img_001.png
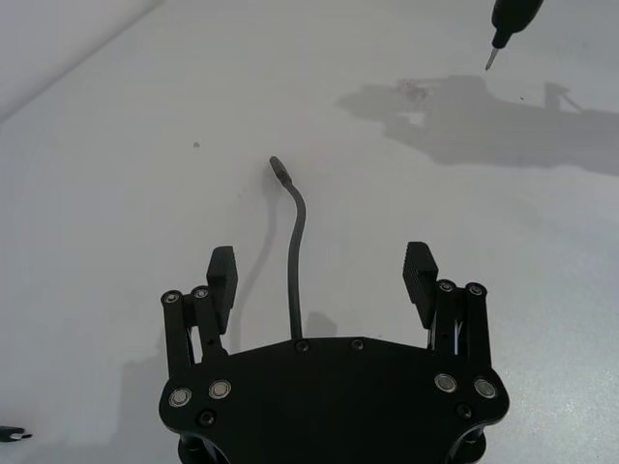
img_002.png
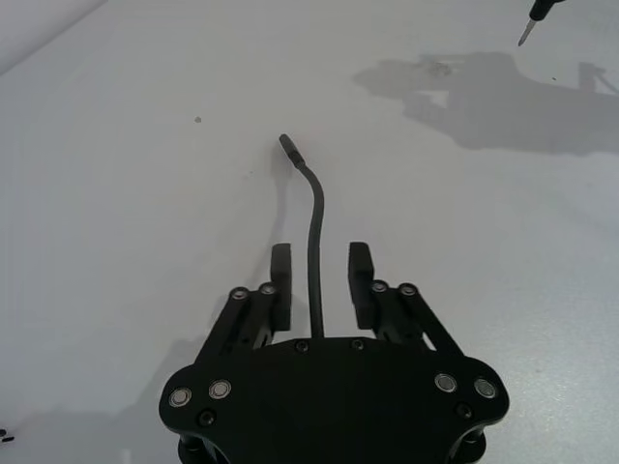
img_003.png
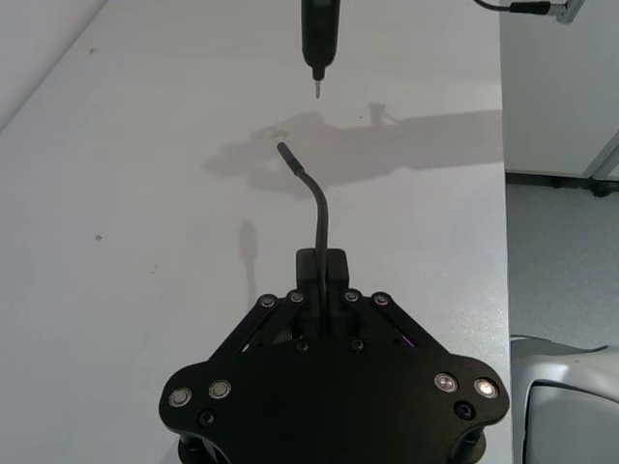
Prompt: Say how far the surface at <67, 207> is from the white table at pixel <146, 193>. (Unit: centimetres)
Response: 8.6

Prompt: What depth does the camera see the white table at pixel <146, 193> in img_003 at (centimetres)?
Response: 40.8

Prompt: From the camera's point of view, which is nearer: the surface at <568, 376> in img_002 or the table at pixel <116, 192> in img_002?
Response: surface at <568, 376> in img_002

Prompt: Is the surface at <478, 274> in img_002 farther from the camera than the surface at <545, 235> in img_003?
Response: No.

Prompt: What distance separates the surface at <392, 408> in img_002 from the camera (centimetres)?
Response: 9.7

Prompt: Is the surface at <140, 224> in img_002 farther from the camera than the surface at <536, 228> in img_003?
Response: No.

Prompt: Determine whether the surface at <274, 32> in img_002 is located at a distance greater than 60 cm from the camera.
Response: No.

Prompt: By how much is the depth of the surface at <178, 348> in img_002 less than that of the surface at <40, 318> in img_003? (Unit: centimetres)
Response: 8.5

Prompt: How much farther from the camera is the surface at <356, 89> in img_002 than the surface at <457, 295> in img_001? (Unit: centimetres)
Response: 21.6

